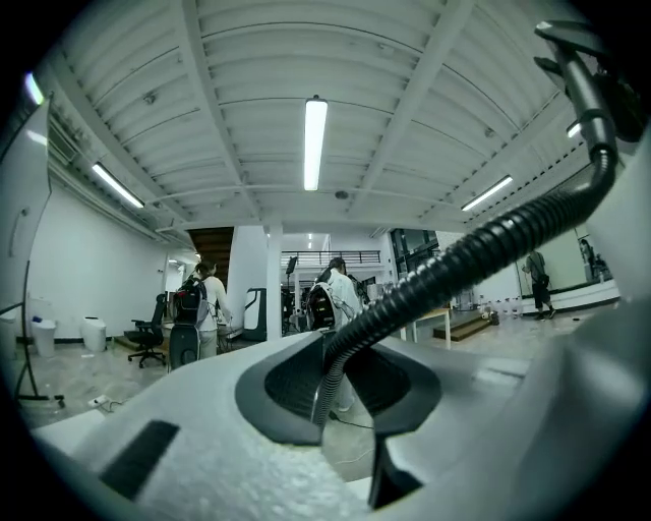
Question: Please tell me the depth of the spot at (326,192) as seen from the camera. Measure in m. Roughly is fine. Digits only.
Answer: 2.6

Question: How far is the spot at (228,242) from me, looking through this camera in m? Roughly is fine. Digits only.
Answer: 3.5

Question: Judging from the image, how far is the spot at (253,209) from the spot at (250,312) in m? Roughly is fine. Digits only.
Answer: 2.0

